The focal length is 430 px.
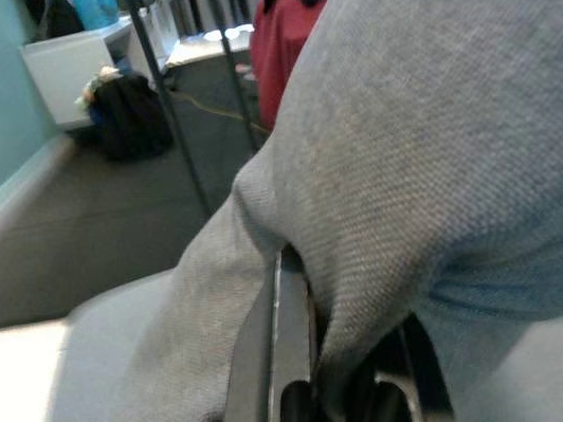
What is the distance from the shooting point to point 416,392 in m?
0.064

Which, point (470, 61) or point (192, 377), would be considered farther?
point (192, 377)

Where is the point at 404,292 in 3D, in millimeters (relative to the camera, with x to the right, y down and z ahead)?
(19, 12, 64)

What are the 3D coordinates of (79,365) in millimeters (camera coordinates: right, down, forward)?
(-217, 166, 472)

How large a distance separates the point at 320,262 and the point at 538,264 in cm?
3.8

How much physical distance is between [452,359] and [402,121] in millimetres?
58

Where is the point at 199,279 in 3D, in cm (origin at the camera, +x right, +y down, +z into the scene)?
(-2.6, 2.2, 13.8)

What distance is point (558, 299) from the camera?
0.087 meters

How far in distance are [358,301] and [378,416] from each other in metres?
0.019

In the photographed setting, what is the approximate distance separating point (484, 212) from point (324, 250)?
1.01 inches

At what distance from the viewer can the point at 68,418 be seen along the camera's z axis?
0.412 meters

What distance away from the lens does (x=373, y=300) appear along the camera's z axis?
65 mm

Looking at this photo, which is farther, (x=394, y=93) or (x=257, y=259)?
(x=257, y=259)

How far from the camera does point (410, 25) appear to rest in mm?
65

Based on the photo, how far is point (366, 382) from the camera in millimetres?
69

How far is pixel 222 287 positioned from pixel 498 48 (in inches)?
3.86

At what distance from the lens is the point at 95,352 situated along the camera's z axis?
484 millimetres

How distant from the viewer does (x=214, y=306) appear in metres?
0.130

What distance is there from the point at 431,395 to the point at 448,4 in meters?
0.058

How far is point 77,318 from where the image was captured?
553 millimetres

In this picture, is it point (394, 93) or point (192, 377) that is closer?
point (394, 93)
